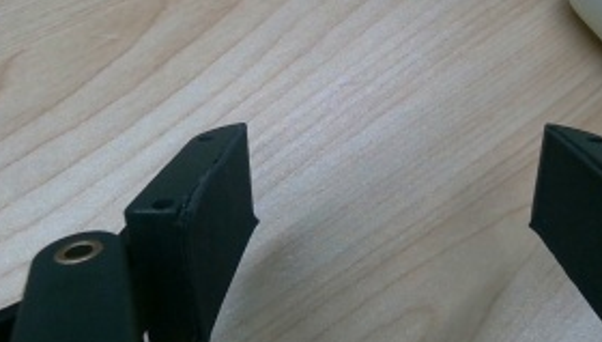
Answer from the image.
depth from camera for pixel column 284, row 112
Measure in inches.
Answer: Around 5 in
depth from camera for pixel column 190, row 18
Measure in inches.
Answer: Around 6 in
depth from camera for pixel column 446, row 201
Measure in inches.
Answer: Around 5 in
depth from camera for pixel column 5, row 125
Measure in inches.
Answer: Around 5 in
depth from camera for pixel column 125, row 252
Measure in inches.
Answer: Around 3 in
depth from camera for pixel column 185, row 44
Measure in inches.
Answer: Around 6 in
